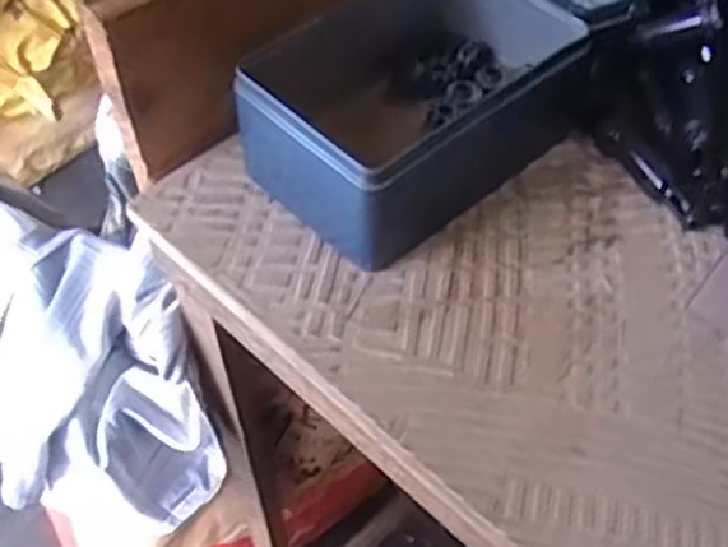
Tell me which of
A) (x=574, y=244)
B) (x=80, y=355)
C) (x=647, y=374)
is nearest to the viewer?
(x=647, y=374)

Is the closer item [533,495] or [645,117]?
[533,495]

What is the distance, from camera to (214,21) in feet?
1.368

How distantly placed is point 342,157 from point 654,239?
0.528ft

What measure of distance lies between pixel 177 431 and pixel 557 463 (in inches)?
12.55

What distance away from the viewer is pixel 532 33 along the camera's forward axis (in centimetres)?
46.9

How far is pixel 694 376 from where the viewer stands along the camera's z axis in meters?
0.371

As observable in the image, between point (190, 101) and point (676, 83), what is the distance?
24.1 centimetres

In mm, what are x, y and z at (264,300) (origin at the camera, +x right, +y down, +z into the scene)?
(-44, 12, 395)

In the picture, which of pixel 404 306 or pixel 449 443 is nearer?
pixel 449 443

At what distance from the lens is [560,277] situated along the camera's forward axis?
1.331 feet

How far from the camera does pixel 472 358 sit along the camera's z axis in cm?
37.6

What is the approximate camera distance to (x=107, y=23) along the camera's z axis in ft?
1.223

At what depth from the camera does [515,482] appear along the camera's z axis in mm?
338

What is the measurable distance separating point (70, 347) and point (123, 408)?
52 millimetres

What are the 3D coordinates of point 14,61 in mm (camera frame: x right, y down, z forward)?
(-508, -306, 1322)

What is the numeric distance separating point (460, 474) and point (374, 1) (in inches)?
9.76

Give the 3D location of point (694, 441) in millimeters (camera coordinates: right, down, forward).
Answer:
(134, 68, 353)

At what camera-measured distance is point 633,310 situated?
39.3 cm

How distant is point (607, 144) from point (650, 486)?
178mm

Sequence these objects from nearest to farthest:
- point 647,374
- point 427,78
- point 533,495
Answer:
1. point 533,495
2. point 647,374
3. point 427,78

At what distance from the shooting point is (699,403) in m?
0.364
